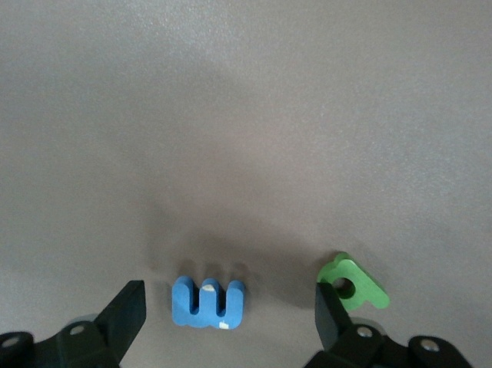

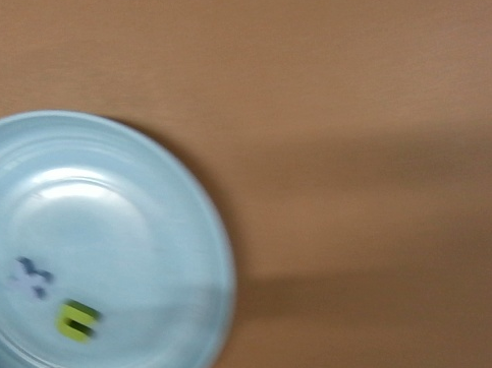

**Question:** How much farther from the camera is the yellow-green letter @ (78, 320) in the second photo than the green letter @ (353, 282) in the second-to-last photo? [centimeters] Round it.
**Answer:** 12 centimeters

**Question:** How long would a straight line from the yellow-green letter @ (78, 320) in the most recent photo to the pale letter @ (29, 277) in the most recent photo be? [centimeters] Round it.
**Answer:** ~4 centimeters

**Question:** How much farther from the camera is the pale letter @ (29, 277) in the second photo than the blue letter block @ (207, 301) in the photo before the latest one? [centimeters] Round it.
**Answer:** 11 centimeters

